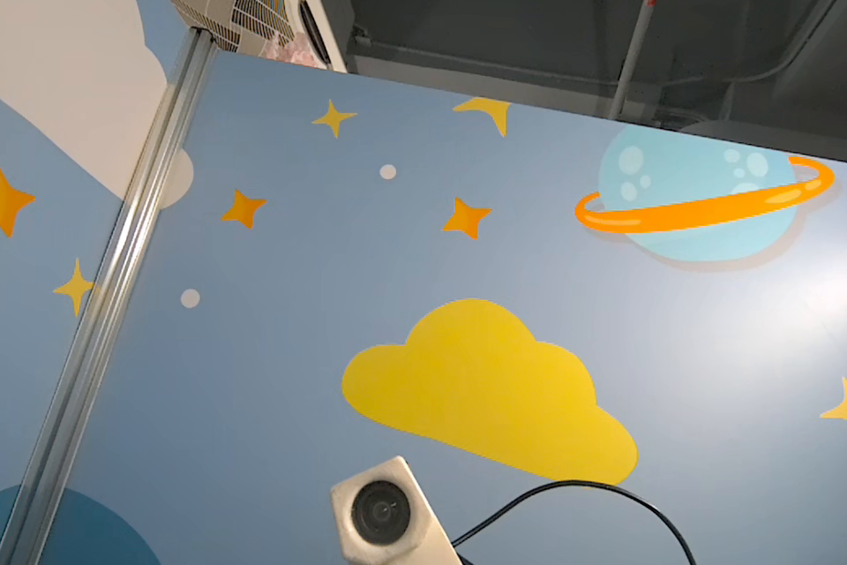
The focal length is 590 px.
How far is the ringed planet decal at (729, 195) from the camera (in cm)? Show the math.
Actual size ≈ 30.4 cm
Endpoints: (581, 223), (833, 176)
Size in the image = √((833 - 581)² + (223 - 176)²) = 256 px
Distance = focal length × actual size / size in the image = 590 × 30.4 / 256 = 70.1 cm
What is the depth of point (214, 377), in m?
0.762
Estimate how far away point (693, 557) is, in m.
0.650
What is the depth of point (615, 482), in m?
0.678
